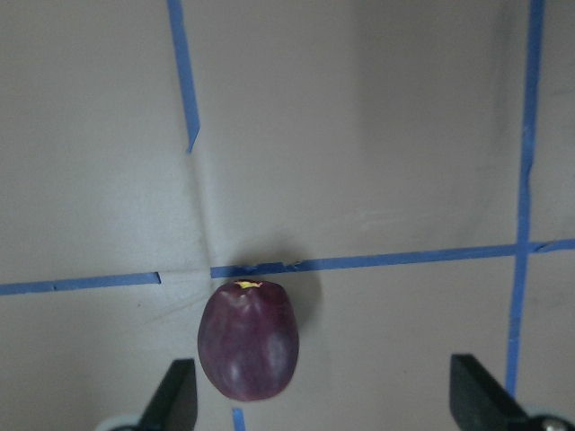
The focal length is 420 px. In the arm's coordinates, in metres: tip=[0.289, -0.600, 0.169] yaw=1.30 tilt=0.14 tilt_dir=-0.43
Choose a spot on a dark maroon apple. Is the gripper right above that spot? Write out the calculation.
Dark maroon apple: at (248, 340)
Where the gripper would land: (309, 235)
Offset right in the picture ≈ -0.044 m
Offset up in the picture ≈ -0.057 m
Picture right, in the arm's axes = (cos(yaw), sin(yaw)) = (cos(1.30), sin(1.30)) = (0.267, 0.964)
Picture up, in the arm's axes = (-sin(yaw), cos(yaw)) = (-0.964, 0.267)
Move = offset right × picture right + offset up × picture up = -0.044 × (0.267, 0.964) + (-0.057) × (-0.964, 0.267) = (0.043, -0.058) m
Target = tip + move = (0.289, -0.600) + (0.043, -0.058) = (0.332, -0.658) m
Length of the move = √(0.043² + (-0.058)²) = 0.072 m
Lined up (within 0.02 m)? 0.072 ≥ 0.02, so no
